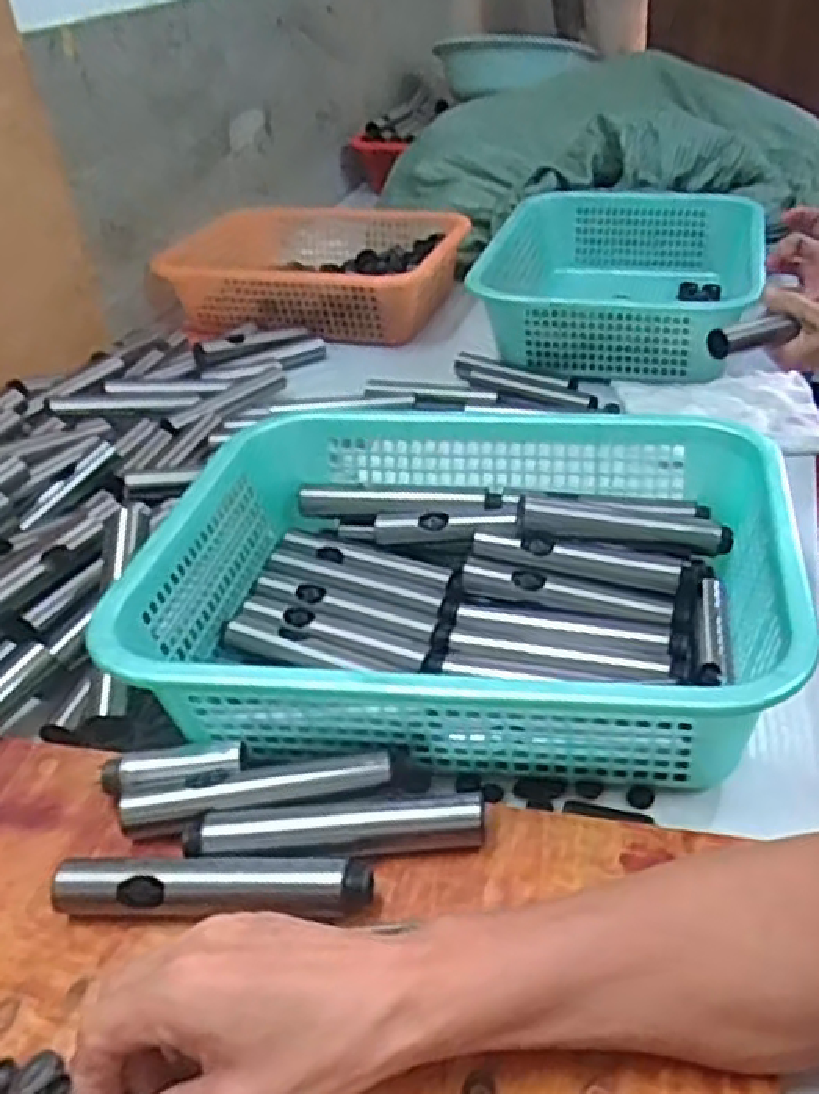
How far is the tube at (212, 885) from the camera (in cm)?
46.4
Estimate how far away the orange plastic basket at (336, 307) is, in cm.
119.5
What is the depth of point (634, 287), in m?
1.058
